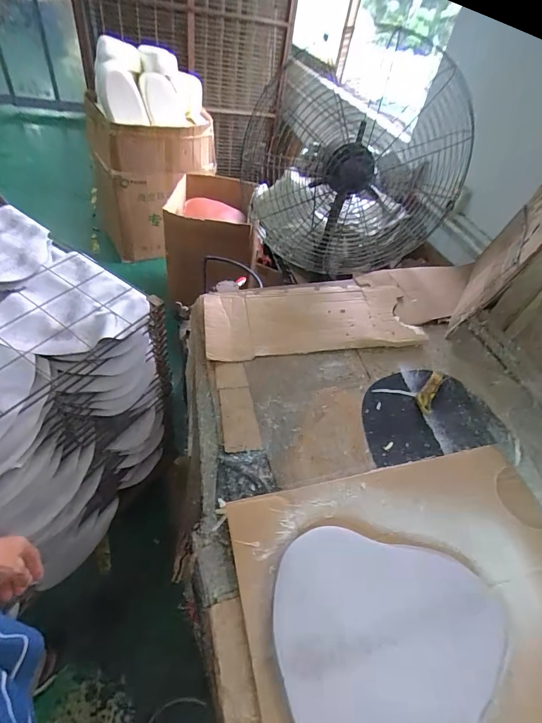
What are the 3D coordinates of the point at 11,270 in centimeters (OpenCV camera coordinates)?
(-64.3, -22.4, 91.6)

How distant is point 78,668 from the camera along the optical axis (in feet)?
3.46

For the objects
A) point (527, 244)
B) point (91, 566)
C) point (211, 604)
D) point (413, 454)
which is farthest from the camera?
point (91, 566)

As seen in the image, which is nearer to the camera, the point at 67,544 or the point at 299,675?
the point at 299,675

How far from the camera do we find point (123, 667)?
107.3cm

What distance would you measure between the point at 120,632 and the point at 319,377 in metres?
1.01

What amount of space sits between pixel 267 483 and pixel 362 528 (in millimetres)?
198

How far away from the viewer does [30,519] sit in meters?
0.81

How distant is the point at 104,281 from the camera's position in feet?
3.07

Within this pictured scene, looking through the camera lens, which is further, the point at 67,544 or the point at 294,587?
the point at 67,544

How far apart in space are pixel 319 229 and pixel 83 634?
148.3 cm

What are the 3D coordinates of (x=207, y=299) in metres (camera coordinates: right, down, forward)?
(-0.186, -0.182, 1.081)

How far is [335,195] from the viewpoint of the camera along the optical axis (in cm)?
118.9

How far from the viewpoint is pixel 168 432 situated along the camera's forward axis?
1411 mm

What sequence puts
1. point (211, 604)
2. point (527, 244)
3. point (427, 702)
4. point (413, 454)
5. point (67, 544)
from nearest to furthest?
point (427, 702), point (211, 604), point (413, 454), point (527, 244), point (67, 544)

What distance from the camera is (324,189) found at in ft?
3.89

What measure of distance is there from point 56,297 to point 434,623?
97.9 centimetres

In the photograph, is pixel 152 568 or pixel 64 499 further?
pixel 152 568

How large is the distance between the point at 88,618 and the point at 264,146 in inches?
59.93

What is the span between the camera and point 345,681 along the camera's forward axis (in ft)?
1.67

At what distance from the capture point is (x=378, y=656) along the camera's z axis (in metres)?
0.53

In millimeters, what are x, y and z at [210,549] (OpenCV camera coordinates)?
(-110, 344, 677)

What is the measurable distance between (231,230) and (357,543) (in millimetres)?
1496
